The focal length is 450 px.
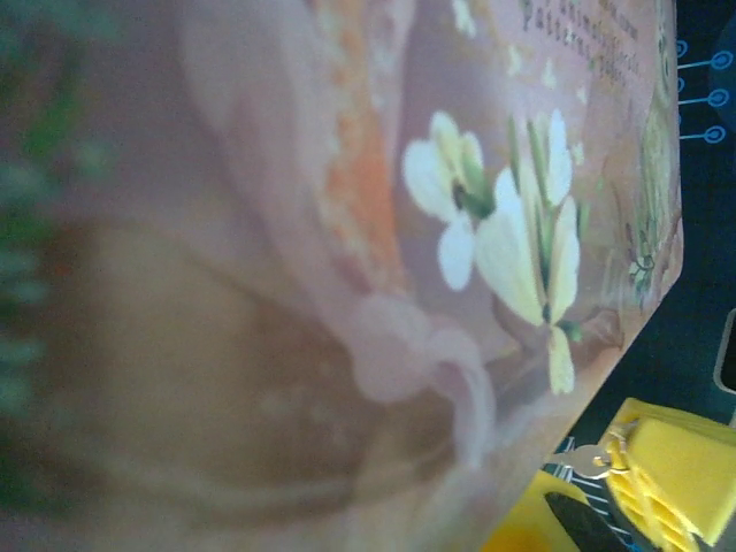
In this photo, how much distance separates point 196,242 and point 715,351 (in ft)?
2.04

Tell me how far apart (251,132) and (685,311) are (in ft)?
1.98

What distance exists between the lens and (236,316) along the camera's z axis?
0.04 meters

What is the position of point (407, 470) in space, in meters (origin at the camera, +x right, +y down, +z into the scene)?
(0.005, 0.023, 0.052)

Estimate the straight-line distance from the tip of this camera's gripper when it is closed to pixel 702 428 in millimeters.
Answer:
150

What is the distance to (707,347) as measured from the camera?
0.50m

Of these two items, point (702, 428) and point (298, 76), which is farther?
point (702, 428)

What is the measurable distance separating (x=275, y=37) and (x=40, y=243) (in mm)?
28

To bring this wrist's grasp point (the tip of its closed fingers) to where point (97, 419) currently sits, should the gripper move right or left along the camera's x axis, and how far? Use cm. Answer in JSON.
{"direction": "left", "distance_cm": 2.2}

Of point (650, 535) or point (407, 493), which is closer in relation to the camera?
point (407, 493)

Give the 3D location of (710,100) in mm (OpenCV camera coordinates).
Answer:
(362, -185, 468)

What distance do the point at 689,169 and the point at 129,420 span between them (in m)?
0.60

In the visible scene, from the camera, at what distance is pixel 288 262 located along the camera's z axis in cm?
4.4

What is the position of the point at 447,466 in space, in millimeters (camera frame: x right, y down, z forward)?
(10, 24, 56)

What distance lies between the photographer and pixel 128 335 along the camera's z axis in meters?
0.04

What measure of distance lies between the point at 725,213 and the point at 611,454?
17.49 inches

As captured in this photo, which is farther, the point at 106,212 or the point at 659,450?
the point at 659,450

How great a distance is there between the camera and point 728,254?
0.48 meters

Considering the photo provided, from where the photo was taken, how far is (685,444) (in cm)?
15.5

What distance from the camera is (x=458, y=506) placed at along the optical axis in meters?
0.06

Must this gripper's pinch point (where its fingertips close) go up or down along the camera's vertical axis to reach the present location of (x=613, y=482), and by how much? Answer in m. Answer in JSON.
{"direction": "down", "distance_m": 0.047}

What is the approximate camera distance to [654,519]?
0.16 m

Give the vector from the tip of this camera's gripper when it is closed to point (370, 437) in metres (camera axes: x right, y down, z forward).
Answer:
(-0.001, -0.016, -0.044)

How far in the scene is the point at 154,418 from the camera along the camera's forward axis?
3.7 cm
